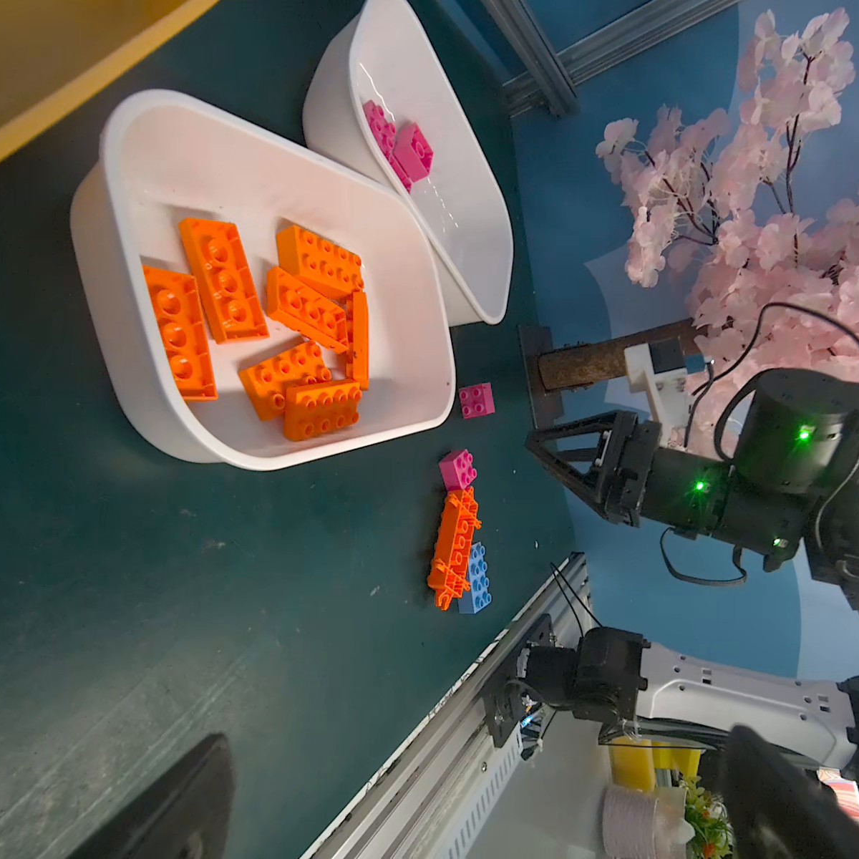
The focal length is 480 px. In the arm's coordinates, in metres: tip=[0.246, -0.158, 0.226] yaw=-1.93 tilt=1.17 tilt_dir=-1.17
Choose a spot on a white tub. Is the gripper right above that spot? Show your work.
White tub: at (189, 162)
Where the gripper would land: (24, 673)
Offset right in the picture ≈ 0.019 m
Offset up in the picture ≈ 0.233 m
Picture right, in the arm's axes = (cos(yaw), sin(yaw)) = (cos(-1.93), sin(-1.93)) = (-0.352, -0.936)
Picture up, in the arm's axes = (-sin(yaw), cos(yaw)) = (0.936, -0.352)
Move = offset right * picture right + offset up * picture up = 0.019 * (-0.352, -0.936) + 0.233 * (0.936, -0.352) = (0.211, -0.100) m
Goal = tip + move = (0.246, -0.158) + (0.211, -0.100) = (0.457, -0.258) m
Length of the move = sqrt(0.211^2 + (-0.100)^2) = 0.233 m
Lined up (within 0.02 m)? 0.233 >= 0.02, so no
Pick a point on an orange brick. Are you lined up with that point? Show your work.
Orange brick: at (217, 260)
Where the gripper would land: (24, 673)
Offset right in the picture ≈ 0.050 m
Offset up in the picture ≈ 0.205 m
Picture right, in the arm's axes = (cos(yaw), sin(yaw)) = (cos(-1.93), sin(-1.93)) = (-0.352, -0.936)
Picture up, in the arm's axes = (-sin(yaw), cos(yaw)) = (0.936, -0.352)
Move = offset right * picture right + offset up * picture up = 0.050 * (-0.352, -0.936) + 0.205 * (0.936, -0.352) = (0.174, -0.119) m
Goal = tip + move = (0.246, -0.158) + (0.174, -0.119) = (0.420, -0.277) m
Length of the move = sqrt(0.174^2 + (-0.119)^2) = 0.211 m
Lined up (within 0.02 m)? 0.211 >= 0.02, so no
